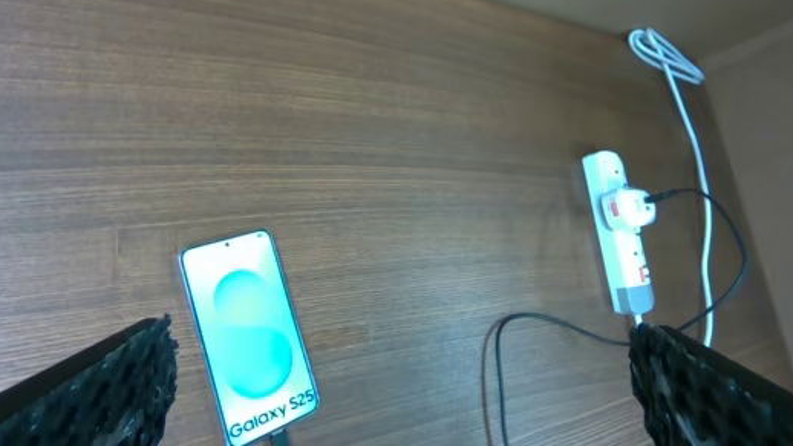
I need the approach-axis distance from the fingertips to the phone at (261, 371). 19.0 centimeters
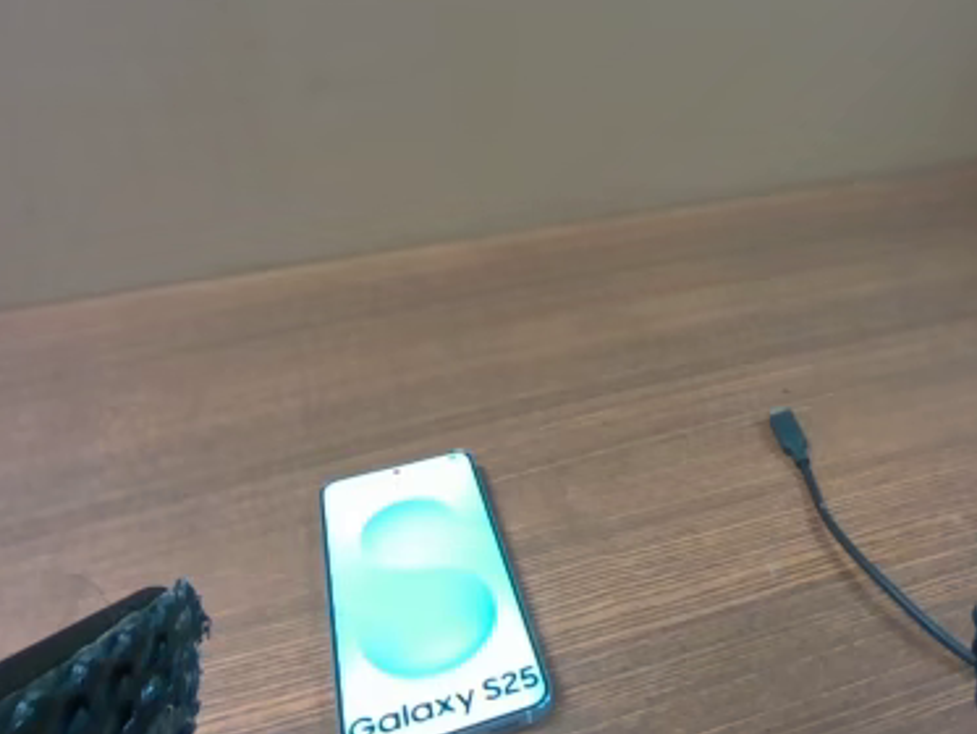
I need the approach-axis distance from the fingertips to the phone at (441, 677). 13.8 centimeters
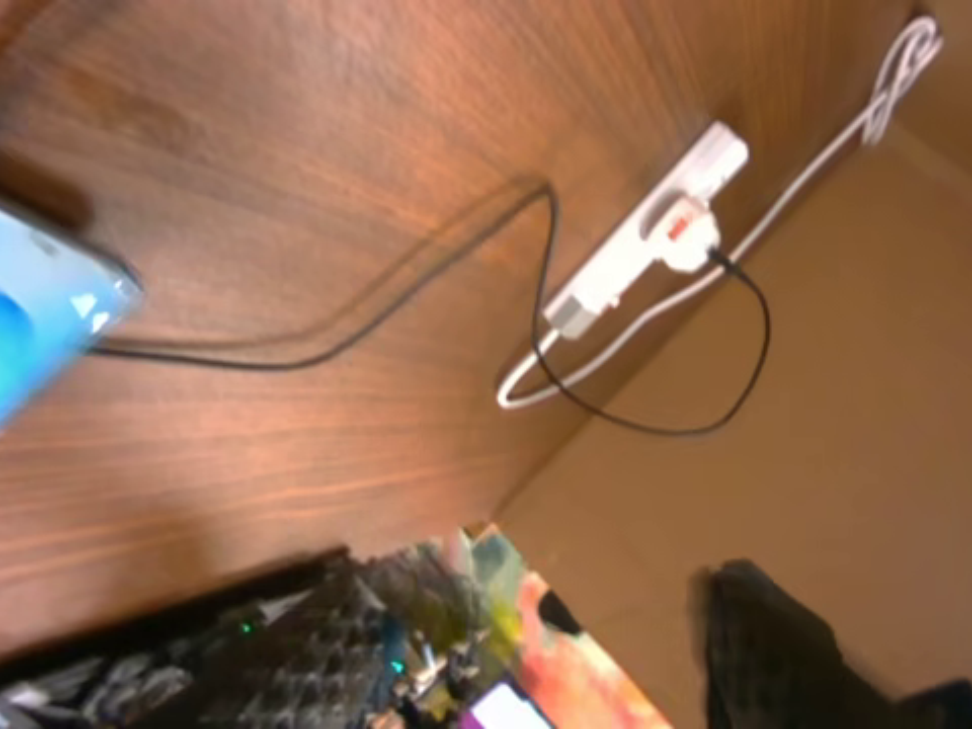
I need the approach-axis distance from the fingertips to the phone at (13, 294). 12.0 centimeters
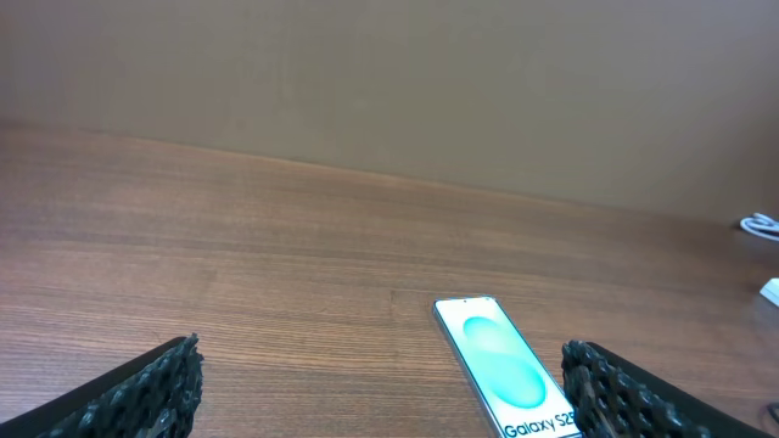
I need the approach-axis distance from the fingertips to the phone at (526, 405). 13.1 centimeters
